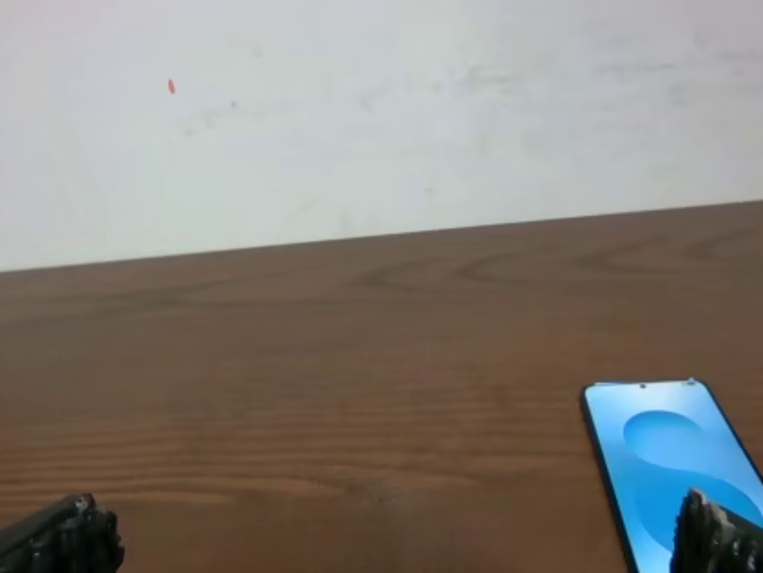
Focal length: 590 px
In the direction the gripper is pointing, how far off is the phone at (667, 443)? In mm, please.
Looks like 188 mm.
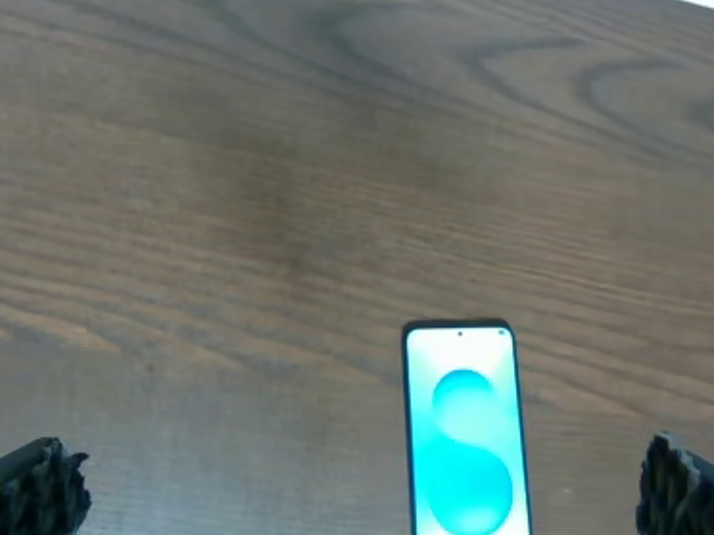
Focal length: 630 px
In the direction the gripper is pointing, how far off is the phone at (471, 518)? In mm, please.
Looks like 201 mm.
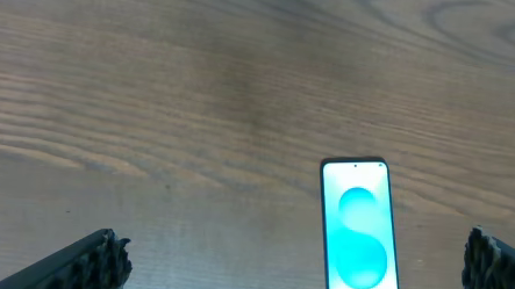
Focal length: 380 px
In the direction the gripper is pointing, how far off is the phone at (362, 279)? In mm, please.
Looks like 201 mm.
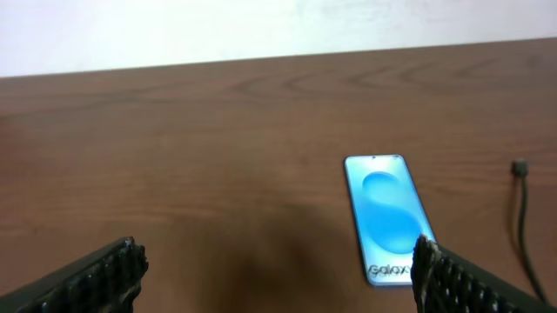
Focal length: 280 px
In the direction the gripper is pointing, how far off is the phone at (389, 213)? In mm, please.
Looks like 173 mm.
